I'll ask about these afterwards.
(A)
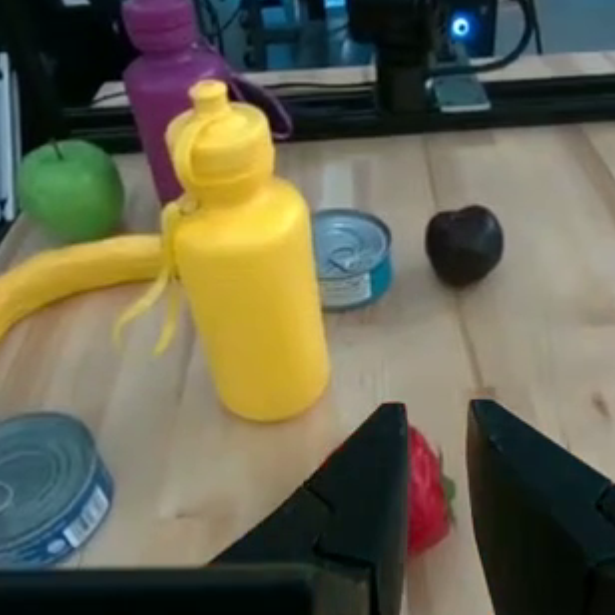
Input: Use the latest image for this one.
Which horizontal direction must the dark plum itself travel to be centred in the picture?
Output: Left.
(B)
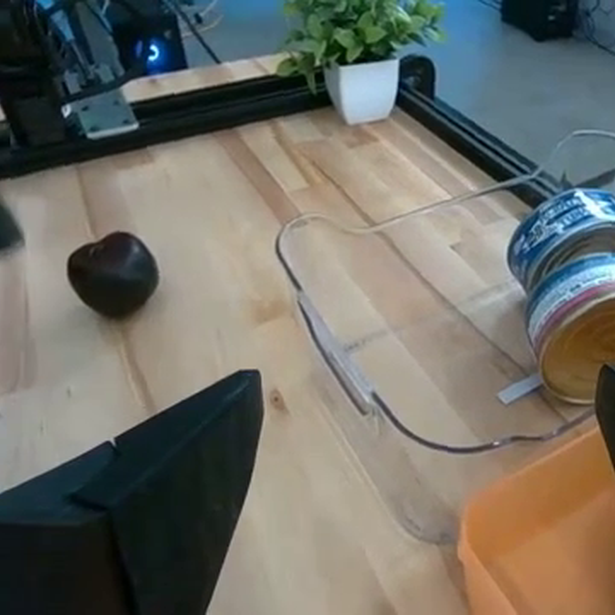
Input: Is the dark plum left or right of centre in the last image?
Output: Left.
